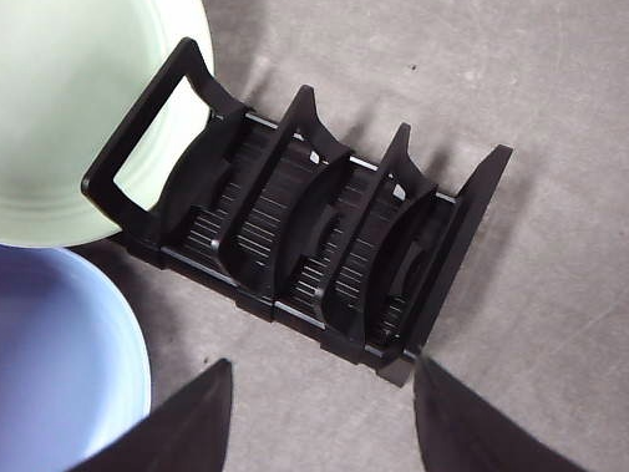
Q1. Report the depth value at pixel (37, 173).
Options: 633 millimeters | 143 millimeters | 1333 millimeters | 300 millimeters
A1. 300 millimeters

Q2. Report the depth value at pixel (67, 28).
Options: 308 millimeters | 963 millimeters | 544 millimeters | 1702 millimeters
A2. 308 millimeters

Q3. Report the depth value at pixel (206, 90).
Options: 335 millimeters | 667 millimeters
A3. 335 millimeters

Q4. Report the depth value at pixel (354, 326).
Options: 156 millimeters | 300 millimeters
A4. 300 millimeters

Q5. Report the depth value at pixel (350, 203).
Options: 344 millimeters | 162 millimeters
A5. 344 millimeters

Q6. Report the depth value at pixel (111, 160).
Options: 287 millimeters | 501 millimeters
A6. 287 millimeters

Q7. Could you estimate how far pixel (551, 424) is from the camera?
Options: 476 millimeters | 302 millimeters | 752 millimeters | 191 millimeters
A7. 302 millimeters

